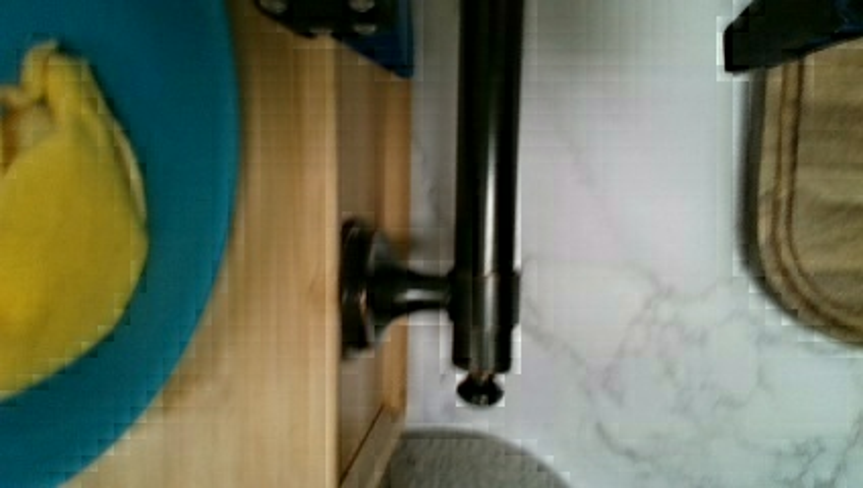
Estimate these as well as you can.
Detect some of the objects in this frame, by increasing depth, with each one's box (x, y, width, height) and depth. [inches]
- yellow cloth: [0, 43, 149, 353]; 6.0 in
- blue plate: [0, 0, 238, 488]; 6.3 in
- black metal bar handle: [450, 0, 75, 403]; 8.3 in
- brown wooden board: [749, 41, 114, 301]; 10.4 in
- gray round mat: [381, 431, 185, 57]; 11.5 in

